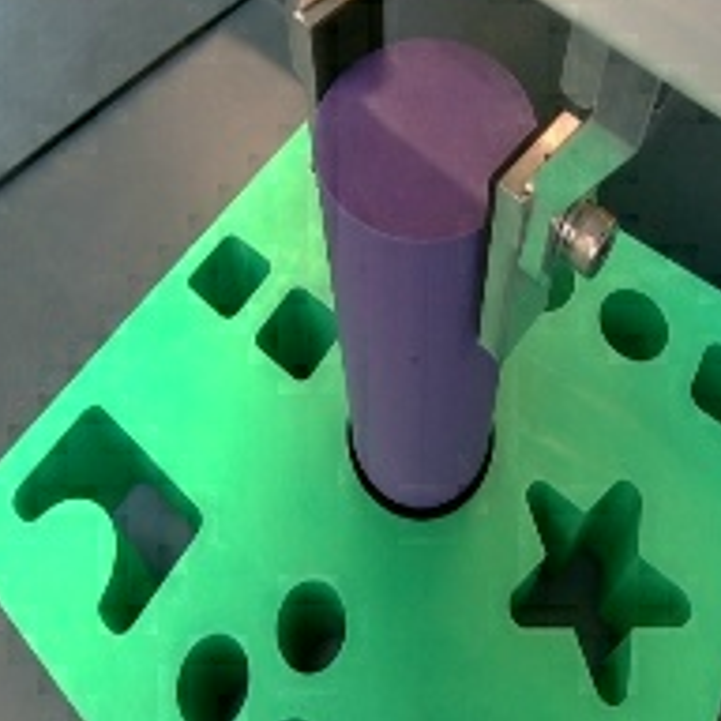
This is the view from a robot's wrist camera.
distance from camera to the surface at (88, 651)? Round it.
7in
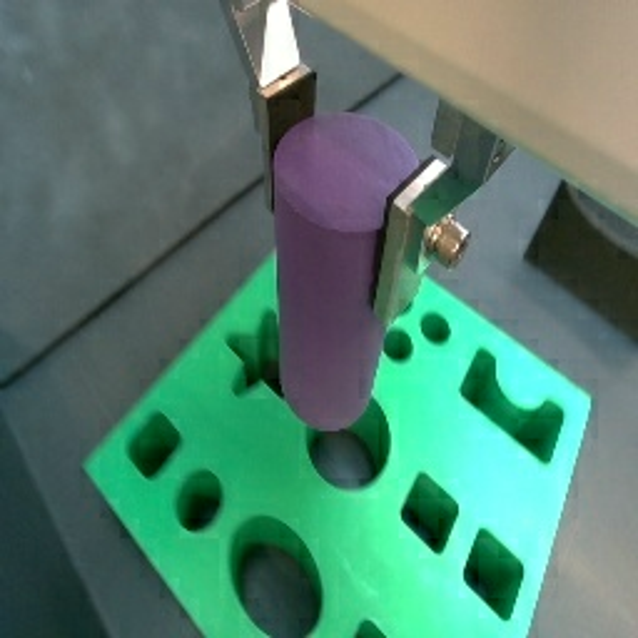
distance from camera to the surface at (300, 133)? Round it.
5in
